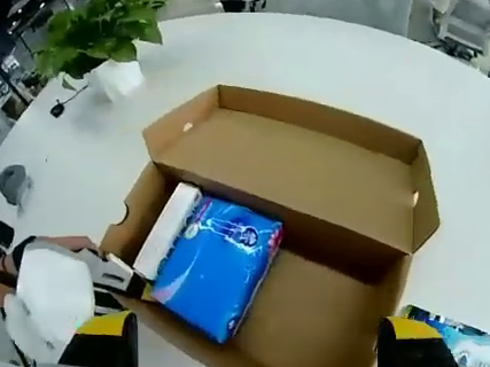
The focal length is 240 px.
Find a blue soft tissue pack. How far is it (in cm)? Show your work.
Pixel: (214, 270)
Edges: (187, 321), (245, 207)
Apparent size = √((245 − 187)² + (321 − 207)²) = 128 px
True size ≈ 13.1 cm
Distance from the camera = focal length × true size ÷ apparent size = 240 × 13.1 ÷ 128 = 24.6 cm
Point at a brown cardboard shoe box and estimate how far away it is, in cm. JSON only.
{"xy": [347, 182], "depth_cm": 23.6}
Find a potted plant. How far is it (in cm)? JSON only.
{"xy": [91, 37], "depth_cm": 34.9}
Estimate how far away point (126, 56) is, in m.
0.427
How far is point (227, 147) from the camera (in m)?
0.281
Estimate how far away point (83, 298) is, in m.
0.149
